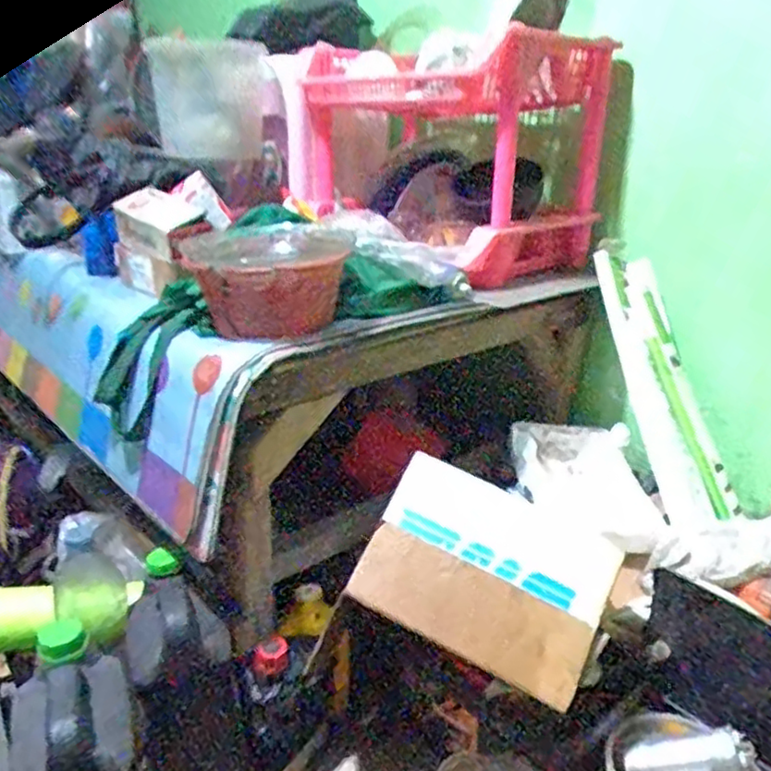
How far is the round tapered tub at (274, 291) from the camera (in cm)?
85.5
